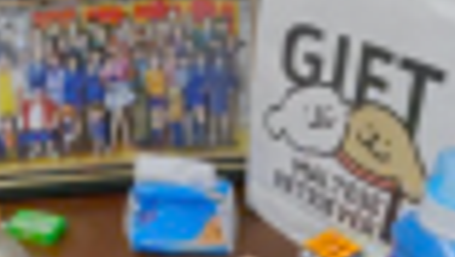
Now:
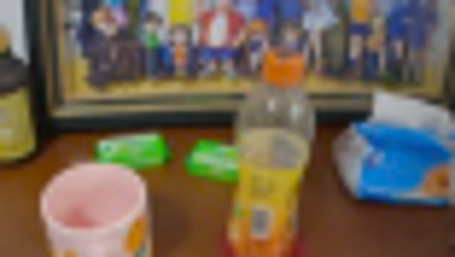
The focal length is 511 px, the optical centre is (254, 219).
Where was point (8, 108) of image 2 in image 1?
out of view
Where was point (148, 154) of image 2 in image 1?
out of view
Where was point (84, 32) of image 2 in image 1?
out of view
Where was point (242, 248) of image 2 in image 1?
out of view
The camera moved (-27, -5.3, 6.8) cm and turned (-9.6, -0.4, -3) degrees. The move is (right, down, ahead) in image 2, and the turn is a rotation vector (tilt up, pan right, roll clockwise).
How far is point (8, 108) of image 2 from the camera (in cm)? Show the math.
Match in image 1: out of view, so can't triangulate
Depth by eye: about 53.2 cm
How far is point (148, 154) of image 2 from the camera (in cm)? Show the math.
Match in image 1: out of view, so can't triangulate
Depth by eye: about 60.8 cm
